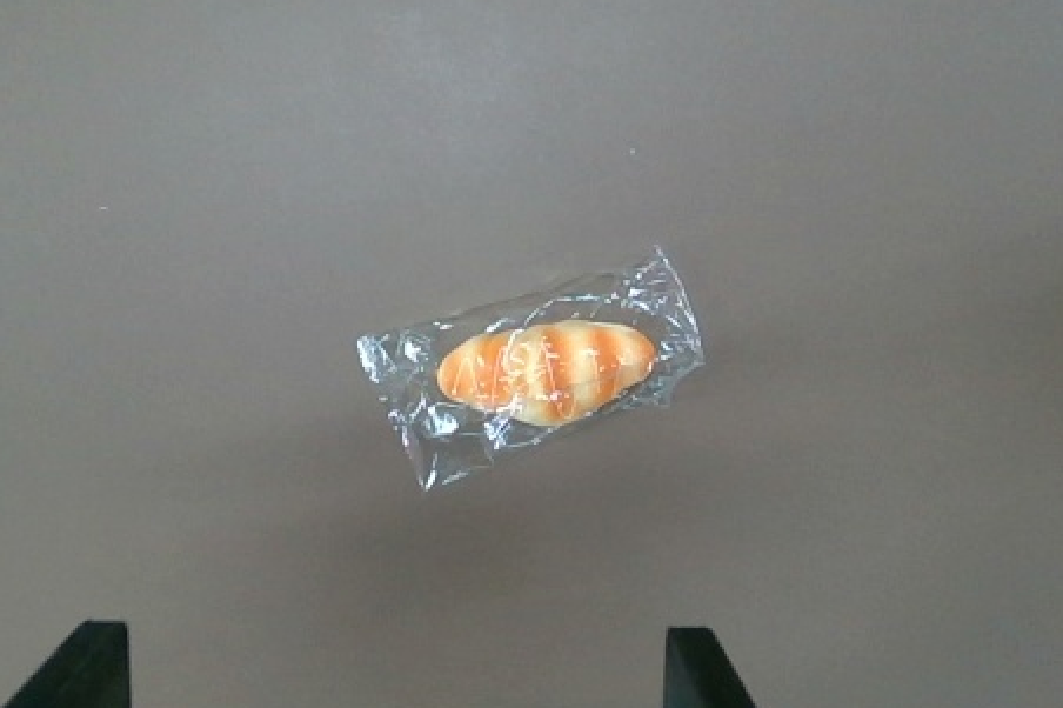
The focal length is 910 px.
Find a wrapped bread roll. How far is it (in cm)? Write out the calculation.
Pixel: (542, 372)
Opposite edges: (442, 393), (658, 357)
Apparent span = √((658 - 442)² + (393 - 357)²) = 219 px
True span ≈ 13.2 cm
Distance from the camera = focal length × true span / apparent span = 910 × 13.2 / 219 = 54.8 cm
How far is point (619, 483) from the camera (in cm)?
57.9
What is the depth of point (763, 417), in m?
0.573
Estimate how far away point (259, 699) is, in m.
0.604
